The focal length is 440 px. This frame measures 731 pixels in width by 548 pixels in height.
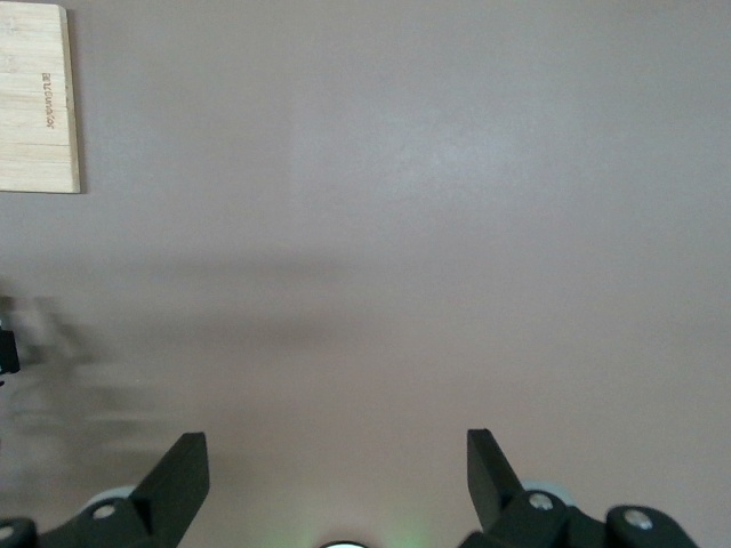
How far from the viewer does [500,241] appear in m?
0.635

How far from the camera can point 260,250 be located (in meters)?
0.634

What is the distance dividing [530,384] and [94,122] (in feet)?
2.401

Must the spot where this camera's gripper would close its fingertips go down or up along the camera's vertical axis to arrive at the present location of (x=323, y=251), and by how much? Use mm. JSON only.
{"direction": "up", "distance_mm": 94}

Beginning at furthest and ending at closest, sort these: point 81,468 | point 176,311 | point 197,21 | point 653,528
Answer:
point 81,468, point 176,311, point 197,21, point 653,528

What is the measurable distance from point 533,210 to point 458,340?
0.218 m

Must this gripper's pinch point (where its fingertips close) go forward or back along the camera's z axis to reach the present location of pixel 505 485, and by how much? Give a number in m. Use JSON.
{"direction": "back", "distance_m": 0.049}

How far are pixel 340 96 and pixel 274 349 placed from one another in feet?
1.226

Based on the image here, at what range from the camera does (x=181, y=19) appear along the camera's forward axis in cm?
57.9

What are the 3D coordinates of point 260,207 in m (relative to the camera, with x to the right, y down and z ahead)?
(-0.151, -0.097, 0.623)

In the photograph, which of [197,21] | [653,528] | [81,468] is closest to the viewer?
[653,528]

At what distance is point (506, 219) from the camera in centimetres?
63.0

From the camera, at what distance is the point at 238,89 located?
1.952 ft

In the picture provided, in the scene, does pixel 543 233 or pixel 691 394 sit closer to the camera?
pixel 543 233

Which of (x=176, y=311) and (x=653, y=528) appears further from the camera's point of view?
(x=176, y=311)

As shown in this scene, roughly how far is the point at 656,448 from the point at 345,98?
714 mm

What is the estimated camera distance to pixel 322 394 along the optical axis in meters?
0.673

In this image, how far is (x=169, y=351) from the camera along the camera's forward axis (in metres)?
0.659

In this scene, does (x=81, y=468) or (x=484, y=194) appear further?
(x=81, y=468)

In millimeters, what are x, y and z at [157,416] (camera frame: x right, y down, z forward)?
(-325, 216, 677)

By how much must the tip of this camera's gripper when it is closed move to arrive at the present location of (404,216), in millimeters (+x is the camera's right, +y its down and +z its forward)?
(63, -144, 464)

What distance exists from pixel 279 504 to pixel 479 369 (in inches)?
15.16

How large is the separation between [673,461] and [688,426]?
0.207 feet

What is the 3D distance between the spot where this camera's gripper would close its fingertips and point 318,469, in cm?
58.9

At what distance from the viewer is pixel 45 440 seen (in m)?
0.681

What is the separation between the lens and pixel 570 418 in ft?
2.243

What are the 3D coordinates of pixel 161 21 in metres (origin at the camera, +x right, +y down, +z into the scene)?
(-0.273, -0.337, 0.579)
